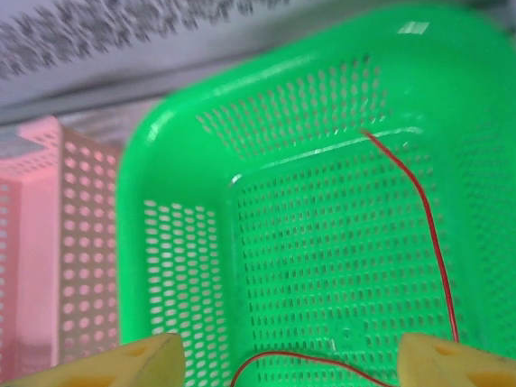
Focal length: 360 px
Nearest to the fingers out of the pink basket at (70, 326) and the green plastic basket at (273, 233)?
green plastic basket
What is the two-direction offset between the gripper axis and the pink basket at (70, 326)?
left: 192 mm; down: 149 mm
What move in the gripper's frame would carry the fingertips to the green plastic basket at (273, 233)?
left: 13 mm; down: 75 mm; forward: 204 mm
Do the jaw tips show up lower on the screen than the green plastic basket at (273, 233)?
yes
